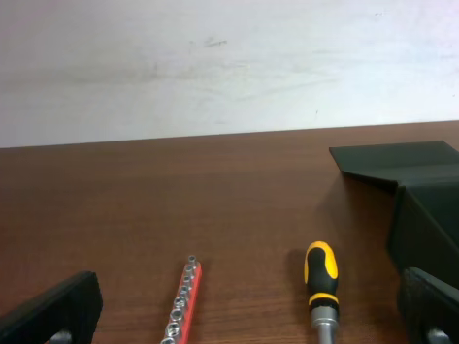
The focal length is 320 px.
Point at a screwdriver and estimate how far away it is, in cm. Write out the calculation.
Pixel: (320, 262)
Edge pixels: (308, 295), (334, 294)
Apparent size = √((334 − 308)² + (295 − 294)²) = 26 px
Real size ≈ 2.2 cm
Distance from the camera = focal length × real size ÷ apparent size = 320 × 2.2 ÷ 26 = 27.1 cm
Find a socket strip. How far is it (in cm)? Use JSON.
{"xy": [180, 319], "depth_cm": 25.3}
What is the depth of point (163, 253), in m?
0.347
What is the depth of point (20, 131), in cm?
59.3
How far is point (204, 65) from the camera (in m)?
0.552
